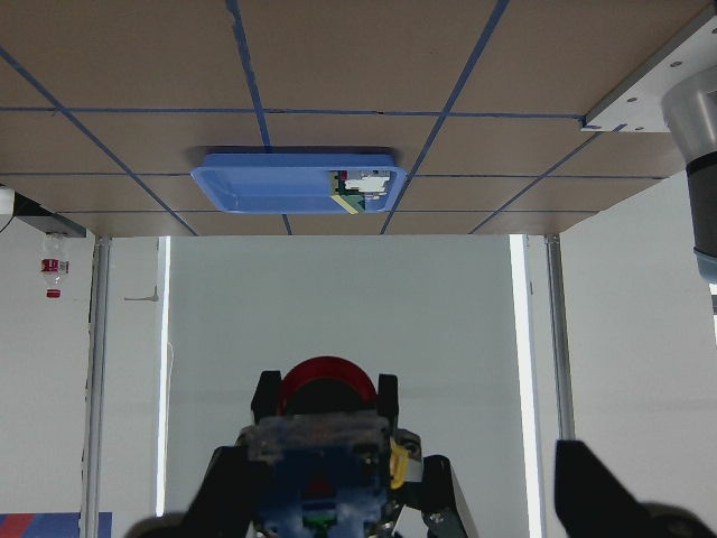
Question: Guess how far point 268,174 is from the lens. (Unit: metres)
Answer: That's 0.883 m.

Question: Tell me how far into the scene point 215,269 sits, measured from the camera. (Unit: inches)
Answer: 98.1 in from the camera.

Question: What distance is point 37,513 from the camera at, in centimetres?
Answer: 227.3 cm or so.

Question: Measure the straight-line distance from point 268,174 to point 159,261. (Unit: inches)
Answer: That's roughly 69.9 in.

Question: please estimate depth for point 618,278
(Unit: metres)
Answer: 2.588 m or so.

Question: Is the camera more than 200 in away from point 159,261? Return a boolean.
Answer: false

